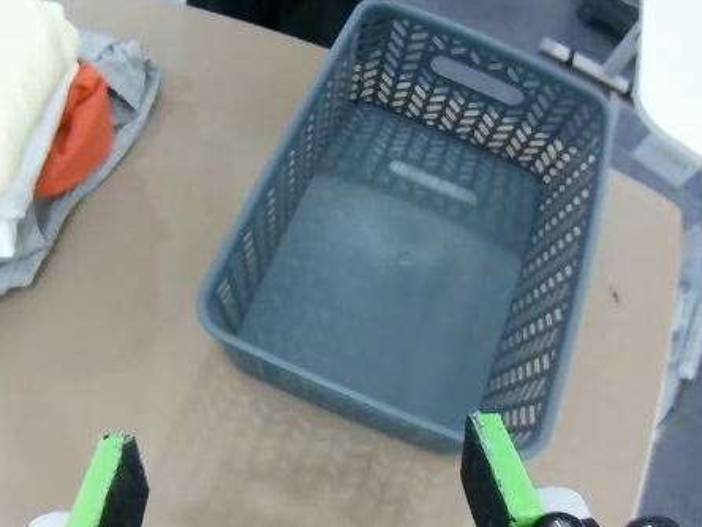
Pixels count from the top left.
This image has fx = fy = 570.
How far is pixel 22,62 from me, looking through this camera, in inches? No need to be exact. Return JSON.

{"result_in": 14}

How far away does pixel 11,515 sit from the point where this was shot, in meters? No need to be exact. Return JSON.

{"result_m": 0.36}

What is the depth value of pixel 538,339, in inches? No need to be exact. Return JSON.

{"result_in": 15}

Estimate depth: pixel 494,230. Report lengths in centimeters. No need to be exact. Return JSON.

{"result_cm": 50}

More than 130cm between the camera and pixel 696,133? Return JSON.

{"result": false}

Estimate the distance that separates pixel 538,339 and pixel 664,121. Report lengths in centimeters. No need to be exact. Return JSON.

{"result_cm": 41}

